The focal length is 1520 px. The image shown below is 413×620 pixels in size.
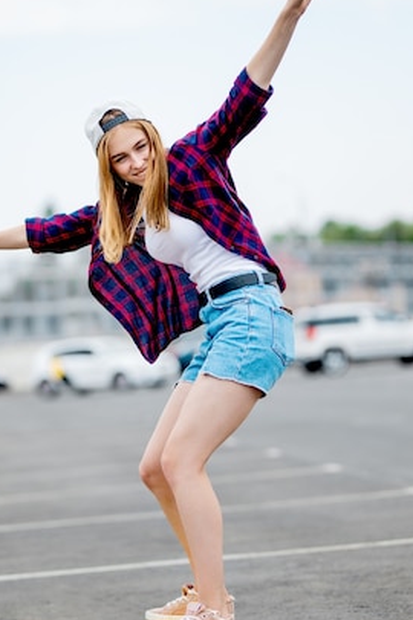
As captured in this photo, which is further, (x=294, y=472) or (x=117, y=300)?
(x=294, y=472)

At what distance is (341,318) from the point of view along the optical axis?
43704 millimetres

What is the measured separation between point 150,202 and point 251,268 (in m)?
0.44

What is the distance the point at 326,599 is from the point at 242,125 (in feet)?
8.41

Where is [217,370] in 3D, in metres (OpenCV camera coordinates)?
(0.04, 0.21, 5.18)

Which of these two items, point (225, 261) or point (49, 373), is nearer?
point (225, 261)

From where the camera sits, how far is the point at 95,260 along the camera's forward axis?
550cm

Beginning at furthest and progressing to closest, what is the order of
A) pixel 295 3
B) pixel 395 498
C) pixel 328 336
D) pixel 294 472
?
pixel 328 336
pixel 294 472
pixel 395 498
pixel 295 3

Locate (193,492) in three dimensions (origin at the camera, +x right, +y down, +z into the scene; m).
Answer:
(-0.04, 0.62, 5.14)

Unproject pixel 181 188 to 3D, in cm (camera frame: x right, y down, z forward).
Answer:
(-9, -41, 515)

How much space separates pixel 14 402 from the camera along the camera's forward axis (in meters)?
41.5

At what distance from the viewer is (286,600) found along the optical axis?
679 cm

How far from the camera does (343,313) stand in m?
43.8

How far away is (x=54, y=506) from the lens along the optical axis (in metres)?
12.3

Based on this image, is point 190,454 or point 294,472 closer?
point 190,454

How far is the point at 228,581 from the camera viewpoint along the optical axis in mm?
7570

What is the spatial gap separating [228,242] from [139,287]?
0.45 meters

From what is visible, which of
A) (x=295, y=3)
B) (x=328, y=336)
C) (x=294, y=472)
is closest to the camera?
(x=295, y=3)

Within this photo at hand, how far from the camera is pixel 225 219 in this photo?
517 centimetres

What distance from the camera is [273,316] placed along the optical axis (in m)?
5.25

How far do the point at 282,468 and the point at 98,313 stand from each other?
167ft

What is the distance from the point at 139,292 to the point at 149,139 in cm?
58

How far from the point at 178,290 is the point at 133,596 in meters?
2.32
